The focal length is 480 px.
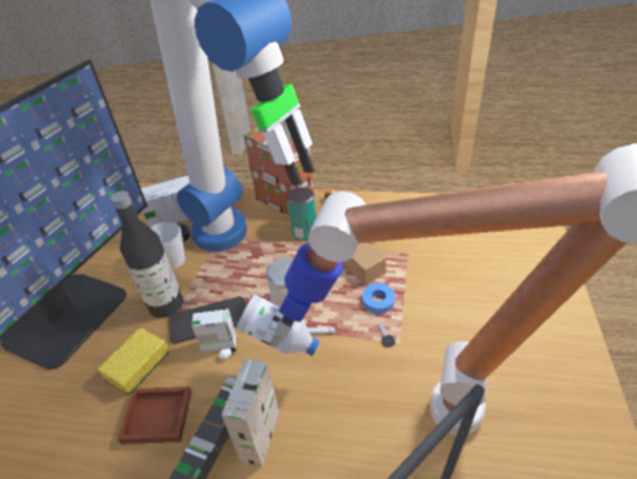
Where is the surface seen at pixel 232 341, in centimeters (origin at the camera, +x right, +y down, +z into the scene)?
(-16.8, 19.8, 95.2)

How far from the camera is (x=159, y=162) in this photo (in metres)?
2.65

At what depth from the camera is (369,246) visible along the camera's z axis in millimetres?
1078

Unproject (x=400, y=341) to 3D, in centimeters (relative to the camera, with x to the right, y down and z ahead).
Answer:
(16.3, 19.9, 95.2)

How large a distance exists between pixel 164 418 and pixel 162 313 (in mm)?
232

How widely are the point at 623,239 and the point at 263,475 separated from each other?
2.062 feet

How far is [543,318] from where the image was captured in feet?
1.94

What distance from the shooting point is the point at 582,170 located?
2331mm

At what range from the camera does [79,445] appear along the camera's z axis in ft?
2.78

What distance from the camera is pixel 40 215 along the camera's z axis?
3.033ft

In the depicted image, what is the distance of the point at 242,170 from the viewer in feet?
8.32

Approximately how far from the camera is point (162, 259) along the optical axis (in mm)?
953

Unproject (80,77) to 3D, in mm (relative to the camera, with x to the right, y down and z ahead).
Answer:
(-462, -315, 926)

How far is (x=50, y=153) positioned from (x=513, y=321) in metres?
0.86

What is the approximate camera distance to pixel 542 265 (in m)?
0.56
